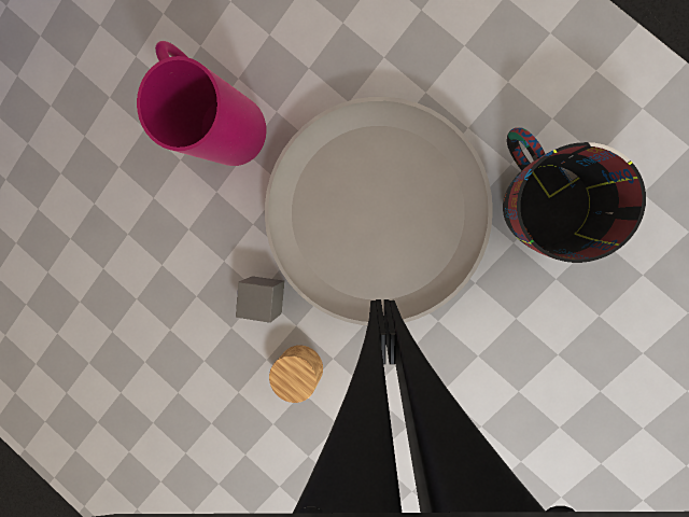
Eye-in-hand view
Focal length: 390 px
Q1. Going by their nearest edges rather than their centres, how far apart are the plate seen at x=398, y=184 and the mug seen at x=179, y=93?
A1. 3cm.

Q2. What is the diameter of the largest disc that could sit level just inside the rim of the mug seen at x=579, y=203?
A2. 9cm.

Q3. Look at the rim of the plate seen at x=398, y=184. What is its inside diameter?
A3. 22cm.

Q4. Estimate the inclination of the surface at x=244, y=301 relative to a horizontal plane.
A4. 0 degrees.

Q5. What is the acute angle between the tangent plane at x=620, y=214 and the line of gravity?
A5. 3 degrees.

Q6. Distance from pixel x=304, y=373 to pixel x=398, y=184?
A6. 22cm.

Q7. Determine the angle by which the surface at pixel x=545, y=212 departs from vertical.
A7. 90 degrees.

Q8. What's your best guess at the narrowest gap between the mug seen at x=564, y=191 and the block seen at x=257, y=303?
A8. 23cm.

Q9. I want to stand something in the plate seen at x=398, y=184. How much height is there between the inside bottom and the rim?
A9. 2cm.

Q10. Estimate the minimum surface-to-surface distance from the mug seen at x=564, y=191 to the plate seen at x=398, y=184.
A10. 1cm.

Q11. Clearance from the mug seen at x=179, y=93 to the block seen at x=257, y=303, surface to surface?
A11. 12cm.

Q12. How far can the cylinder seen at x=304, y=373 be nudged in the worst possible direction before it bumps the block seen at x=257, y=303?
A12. 4cm.

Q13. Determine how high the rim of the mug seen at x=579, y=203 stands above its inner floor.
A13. 7cm.

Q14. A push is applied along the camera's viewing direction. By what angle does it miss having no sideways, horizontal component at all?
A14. 11 degrees.

